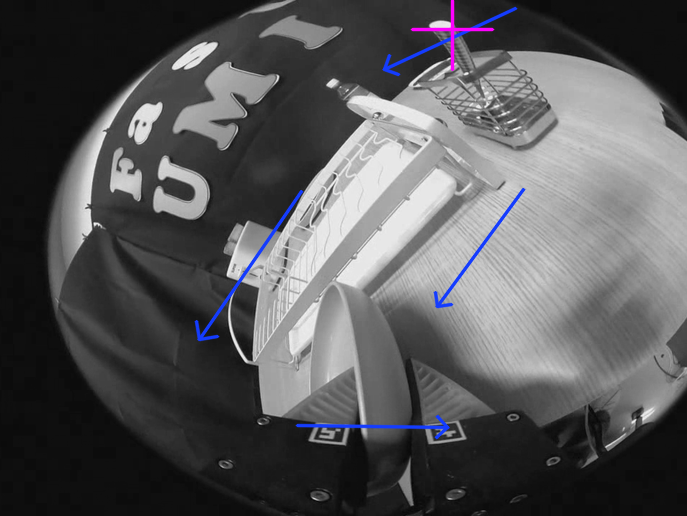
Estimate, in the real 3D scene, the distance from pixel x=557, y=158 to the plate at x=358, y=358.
22.6 cm.
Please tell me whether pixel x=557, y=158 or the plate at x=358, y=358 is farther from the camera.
Pixel x=557, y=158.
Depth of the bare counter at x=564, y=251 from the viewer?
9.8 cm.
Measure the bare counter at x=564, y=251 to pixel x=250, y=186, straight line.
87.0 cm.
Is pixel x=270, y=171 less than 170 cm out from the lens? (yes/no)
Yes.
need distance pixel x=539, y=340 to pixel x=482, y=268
7.6 cm.
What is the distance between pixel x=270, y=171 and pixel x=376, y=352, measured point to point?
79.2 cm.
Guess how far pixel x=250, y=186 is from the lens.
76.5 cm.
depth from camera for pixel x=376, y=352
9.7 cm.
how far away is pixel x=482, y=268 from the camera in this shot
15.1 cm.
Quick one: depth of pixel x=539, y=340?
9.2 cm.
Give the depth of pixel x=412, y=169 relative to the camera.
13.9 cm.
